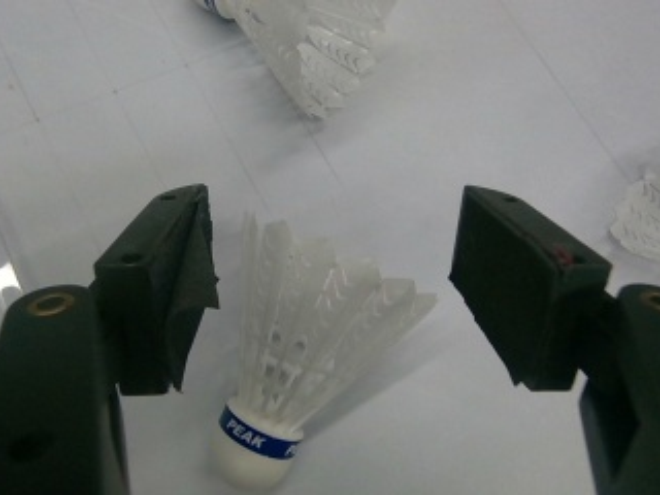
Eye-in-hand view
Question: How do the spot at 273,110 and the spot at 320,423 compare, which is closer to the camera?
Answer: The spot at 320,423

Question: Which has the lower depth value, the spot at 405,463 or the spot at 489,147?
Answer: The spot at 405,463

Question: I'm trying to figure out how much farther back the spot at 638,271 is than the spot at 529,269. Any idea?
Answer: 4.4 in

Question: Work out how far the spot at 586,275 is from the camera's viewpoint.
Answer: 3.0 in

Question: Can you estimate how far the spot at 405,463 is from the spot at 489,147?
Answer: 5.2 in

